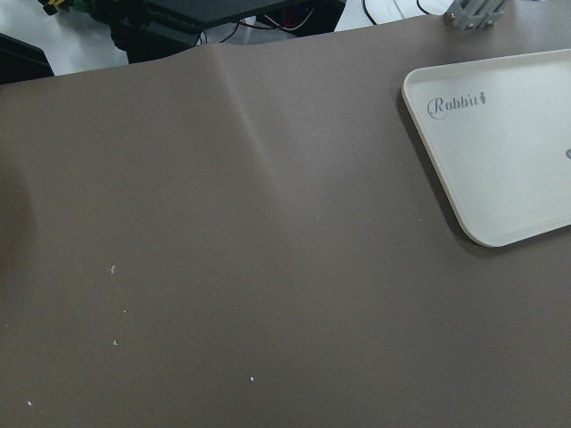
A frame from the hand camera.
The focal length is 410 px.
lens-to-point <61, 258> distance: 34.6 centimetres.
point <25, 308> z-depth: 32.8 centimetres.
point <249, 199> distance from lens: 39.8 centimetres.
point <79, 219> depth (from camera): 36.0 centimetres.
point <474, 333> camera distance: 39.8 centimetres.
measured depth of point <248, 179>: 40.5 centimetres.
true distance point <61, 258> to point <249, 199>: 16.9 centimetres.
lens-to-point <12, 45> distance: 37.1 centimetres.
